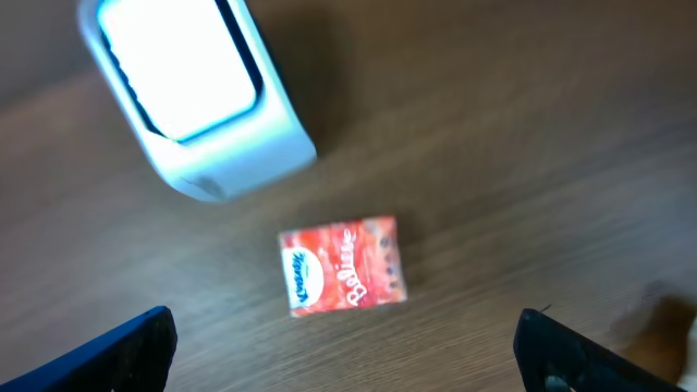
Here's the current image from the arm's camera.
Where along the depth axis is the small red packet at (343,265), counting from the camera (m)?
Close to 0.211 m.
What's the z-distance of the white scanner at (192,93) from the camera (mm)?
195 mm from the camera.
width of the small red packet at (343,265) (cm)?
My estimate is 7.1 cm.
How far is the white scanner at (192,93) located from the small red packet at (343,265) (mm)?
They're about 130 mm apart.
